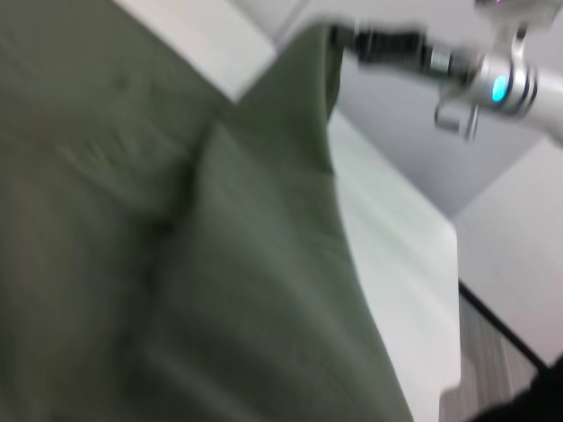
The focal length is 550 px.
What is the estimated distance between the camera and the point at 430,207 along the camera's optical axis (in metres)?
0.851

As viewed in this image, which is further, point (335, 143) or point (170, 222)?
point (335, 143)

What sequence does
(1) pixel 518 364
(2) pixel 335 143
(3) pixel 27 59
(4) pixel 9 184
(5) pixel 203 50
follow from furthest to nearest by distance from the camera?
1. (1) pixel 518 364
2. (2) pixel 335 143
3. (5) pixel 203 50
4. (3) pixel 27 59
5. (4) pixel 9 184

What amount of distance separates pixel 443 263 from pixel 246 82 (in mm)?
331

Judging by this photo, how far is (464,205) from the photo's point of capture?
865 mm

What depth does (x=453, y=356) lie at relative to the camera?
51.0 centimetres

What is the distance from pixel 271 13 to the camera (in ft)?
2.849

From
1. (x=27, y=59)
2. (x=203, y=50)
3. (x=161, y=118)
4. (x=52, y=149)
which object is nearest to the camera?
(x=52, y=149)

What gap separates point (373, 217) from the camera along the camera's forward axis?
2.089ft

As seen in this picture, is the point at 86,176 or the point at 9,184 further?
the point at 86,176

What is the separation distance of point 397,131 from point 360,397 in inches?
23.29

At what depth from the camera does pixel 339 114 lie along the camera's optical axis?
88.3 cm

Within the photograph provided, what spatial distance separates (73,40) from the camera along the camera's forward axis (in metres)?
0.436

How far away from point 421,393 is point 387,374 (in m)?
0.046

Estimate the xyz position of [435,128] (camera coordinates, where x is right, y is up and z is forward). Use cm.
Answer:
(24.0, 12.8, 85.6)

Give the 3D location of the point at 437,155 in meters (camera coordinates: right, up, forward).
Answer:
(0.246, 0.087, 0.867)

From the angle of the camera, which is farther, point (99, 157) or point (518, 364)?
point (518, 364)

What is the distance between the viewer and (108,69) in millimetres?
443

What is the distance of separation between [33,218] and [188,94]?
0.269 m

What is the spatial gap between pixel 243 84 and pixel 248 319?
0.387 metres

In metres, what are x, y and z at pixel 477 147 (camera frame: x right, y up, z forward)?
(0.301, 0.097, 0.849)

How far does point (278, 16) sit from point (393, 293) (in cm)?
52.9

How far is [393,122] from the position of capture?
0.872m
